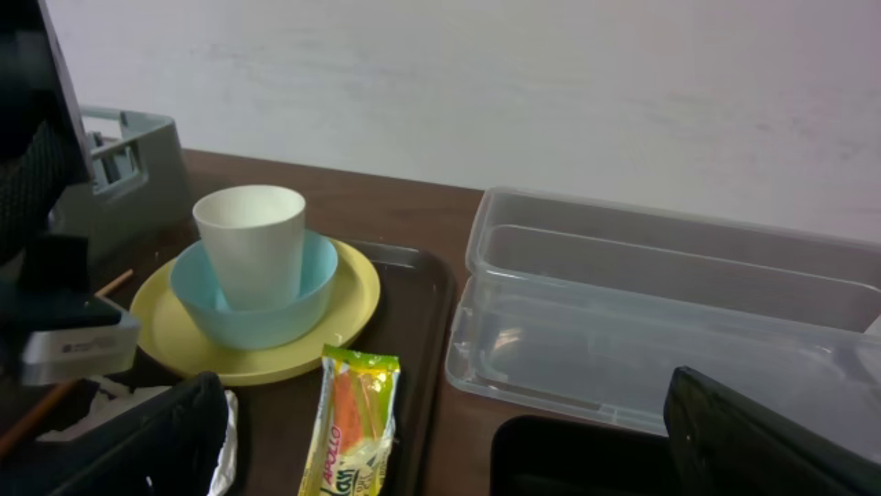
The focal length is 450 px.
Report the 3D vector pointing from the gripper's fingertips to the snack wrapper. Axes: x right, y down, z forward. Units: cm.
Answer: [-4.7, 7.2, 15.9]
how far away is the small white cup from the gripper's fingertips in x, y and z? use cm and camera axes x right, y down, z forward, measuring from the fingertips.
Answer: [-14.1, -5.8, 24.2]
